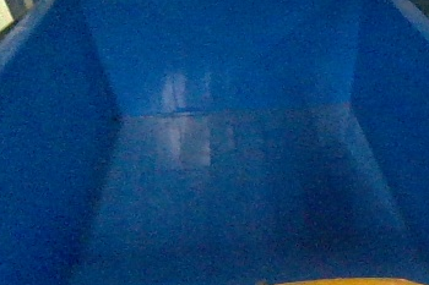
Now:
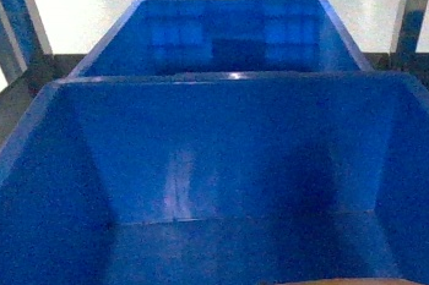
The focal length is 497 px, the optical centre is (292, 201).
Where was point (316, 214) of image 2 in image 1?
[298, 108]
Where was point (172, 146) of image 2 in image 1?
[167, 42]
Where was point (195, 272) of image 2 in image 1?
[191, 151]
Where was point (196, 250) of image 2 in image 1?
[192, 136]
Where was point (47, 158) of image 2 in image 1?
[60, 38]
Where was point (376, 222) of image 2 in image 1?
[352, 112]
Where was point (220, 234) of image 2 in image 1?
[212, 124]
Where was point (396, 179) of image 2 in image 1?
[365, 66]
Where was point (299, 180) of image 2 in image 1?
[282, 75]
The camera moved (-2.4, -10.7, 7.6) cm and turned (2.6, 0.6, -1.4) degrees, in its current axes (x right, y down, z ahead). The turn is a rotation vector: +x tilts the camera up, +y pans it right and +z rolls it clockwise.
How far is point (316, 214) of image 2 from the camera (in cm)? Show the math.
Match in image 1: (298, 108)
Lens distortion: small
Corrected for the turn = (298, 108) rotated by (-2.6, -0.6, 1.4) degrees = (295, 131)
Parallax in y = 131 - 214 = -83 px
Pixels from centre = 131 - 201 = -70 px
Depth = (focal length * move down - pixels from centre * move ahead) / parallax = (497 * (-10.7) - (-70) * 7.6) / (-83) = (-5317.9 - (-532)) / (-83) = -4785.9 / (-83) = 57.7 cm
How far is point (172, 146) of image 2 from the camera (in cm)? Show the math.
Match in image 1: (167, 42)
Lens distortion: small
Corrected for the turn = (167, 42) rotated by (-2.6, -0.6, 1.4) degrees = (167, 63)
Parallax in y = 63 - 146 = -83 px
Pixels from centre = 63 - 201 = -138 px
Depth = (focal length * move down - pixels from centre * move ahead) / parallax = (497 * (-10.7) - (-138) * 7.6) / (-83) = (-5317.9 - (-1048.8)) / (-83) = -4269.1 / (-83) = 51.4 cm
